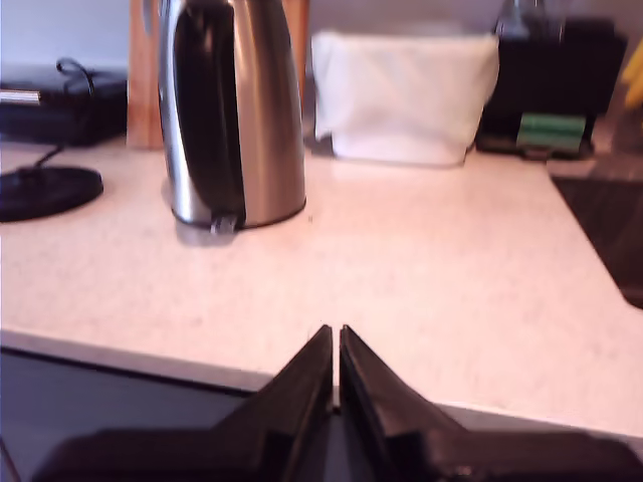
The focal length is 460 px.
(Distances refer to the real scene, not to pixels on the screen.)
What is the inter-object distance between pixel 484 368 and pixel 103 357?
25.5 cm

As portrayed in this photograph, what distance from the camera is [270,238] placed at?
0.46 m

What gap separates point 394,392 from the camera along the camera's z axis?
0.09 meters

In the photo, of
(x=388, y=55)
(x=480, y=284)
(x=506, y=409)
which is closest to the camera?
(x=506, y=409)

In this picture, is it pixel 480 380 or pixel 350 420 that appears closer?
pixel 350 420

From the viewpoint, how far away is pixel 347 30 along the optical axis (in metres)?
0.79

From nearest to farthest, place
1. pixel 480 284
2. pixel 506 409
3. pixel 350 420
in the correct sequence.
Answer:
1. pixel 350 420
2. pixel 506 409
3. pixel 480 284

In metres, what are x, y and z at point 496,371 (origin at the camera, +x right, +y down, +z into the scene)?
(0.108, 0.084, 0.294)

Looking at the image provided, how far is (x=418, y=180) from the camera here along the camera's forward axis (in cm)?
62.2

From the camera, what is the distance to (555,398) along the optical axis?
0.27 m

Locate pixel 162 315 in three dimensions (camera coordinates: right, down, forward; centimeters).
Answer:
(-12.3, 5.6, 34.2)

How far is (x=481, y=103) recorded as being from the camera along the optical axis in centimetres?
62.2

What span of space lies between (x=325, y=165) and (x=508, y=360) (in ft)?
1.44

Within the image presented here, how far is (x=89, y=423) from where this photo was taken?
0.33m

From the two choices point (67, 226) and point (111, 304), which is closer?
point (111, 304)

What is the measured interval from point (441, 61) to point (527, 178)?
19.9 centimetres

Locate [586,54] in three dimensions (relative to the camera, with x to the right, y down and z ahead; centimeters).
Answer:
(36.8, -26.6, 65.3)

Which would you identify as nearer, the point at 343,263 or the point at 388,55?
the point at 343,263

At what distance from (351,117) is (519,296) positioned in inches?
14.69

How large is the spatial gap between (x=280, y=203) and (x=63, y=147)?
470mm

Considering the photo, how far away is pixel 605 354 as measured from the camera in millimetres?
309

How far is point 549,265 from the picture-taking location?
0.41 metres

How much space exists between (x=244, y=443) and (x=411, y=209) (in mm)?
491
